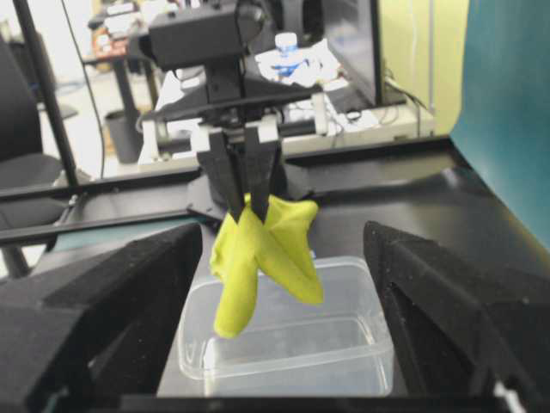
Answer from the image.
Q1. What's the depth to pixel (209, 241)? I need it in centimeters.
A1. 70.0 centimeters

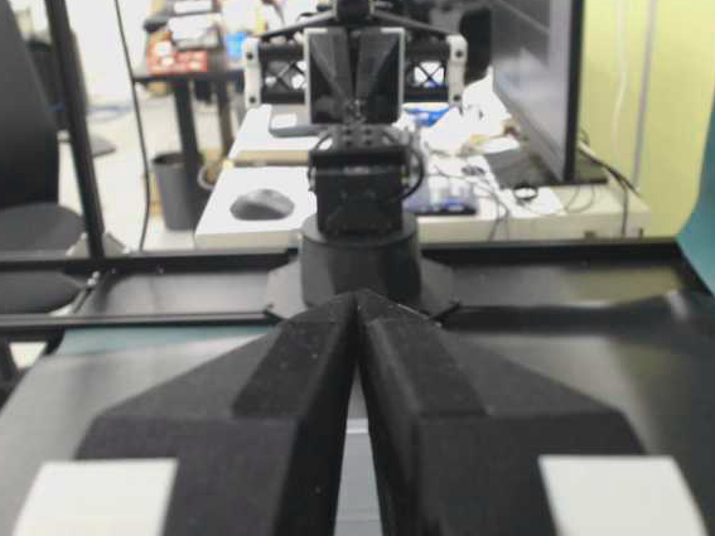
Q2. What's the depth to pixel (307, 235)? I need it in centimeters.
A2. 70.3 centimeters

